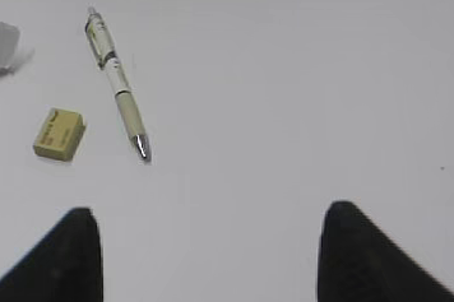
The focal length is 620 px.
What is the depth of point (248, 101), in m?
0.439
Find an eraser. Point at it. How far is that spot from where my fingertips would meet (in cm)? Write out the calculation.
Where the fingertips would meet: at (214, 253), depth ≈ 12.1 cm
Eraser: at (58, 139), depth ≈ 39.7 cm
Ahead = object depth - fingertip depth = 39.7 - 12.1 = 27.6 cm
Right of the fingertips ≈ -10.2 cm
Down from the fingertips ≈ -1.4 cm
Straight-line distance = √(ahead² + right² + down²) = √(27.6² + (-10.2)² + (-1.4)²) = 29.5 cm
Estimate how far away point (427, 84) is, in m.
0.456
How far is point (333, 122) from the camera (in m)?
0.431
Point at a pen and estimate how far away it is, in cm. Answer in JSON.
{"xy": [97, 31], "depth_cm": 46.2}
